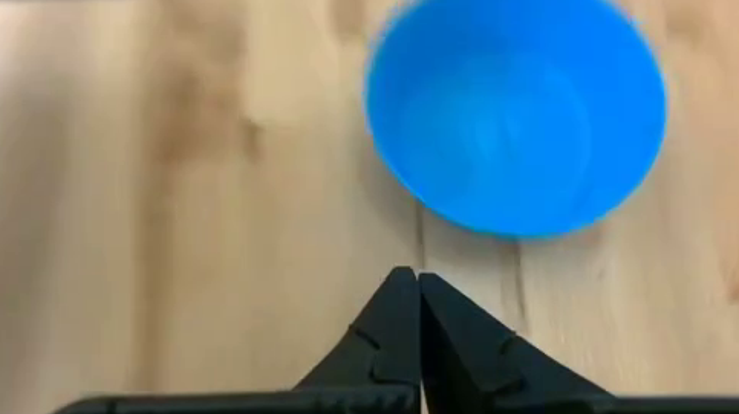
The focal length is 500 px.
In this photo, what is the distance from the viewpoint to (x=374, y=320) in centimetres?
8.0

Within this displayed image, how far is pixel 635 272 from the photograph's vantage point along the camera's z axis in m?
0.22

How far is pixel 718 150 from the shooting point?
0.23 metres

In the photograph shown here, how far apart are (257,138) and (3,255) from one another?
0.441 feet

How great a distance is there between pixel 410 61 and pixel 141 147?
5.59 inches

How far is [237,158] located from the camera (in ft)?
0.81

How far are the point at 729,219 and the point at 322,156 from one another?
0.19 meters

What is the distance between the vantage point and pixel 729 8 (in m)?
0.26

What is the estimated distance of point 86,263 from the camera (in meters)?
0.24

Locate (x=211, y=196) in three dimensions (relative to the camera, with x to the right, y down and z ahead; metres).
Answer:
(-0.077, -0.005, 0.243)

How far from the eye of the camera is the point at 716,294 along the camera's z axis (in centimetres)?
21.5

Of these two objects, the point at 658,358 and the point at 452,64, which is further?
the point at 452,64

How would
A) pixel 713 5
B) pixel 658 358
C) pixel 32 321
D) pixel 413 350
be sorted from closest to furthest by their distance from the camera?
1. pixel 413 350
2. pixel 658 358
3. pixel 32 321
4. pixel 713 5

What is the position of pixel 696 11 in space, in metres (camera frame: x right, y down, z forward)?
(0.173, -0.103, 0.256)

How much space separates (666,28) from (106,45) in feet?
0.98

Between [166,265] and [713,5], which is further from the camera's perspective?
[713,5]

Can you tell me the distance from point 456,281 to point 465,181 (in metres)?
0.05

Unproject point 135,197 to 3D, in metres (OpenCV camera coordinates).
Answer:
(-0.115, -0.004, 0.245)

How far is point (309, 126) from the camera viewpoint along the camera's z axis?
251 mm

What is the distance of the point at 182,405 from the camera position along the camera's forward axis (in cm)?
3.6

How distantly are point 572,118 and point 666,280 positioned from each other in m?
0.09

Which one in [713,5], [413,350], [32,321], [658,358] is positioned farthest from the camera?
[713,5]

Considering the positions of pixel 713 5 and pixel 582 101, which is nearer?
pixel 582 101
